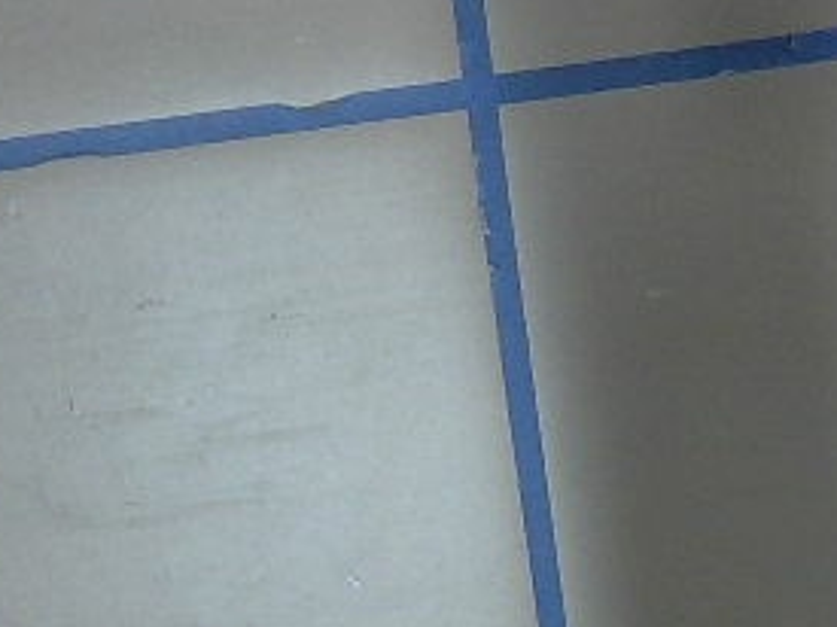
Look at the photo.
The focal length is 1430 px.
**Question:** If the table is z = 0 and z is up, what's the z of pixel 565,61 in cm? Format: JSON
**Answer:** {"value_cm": 0.0}

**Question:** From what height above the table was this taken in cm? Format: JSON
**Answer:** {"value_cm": 45.9}

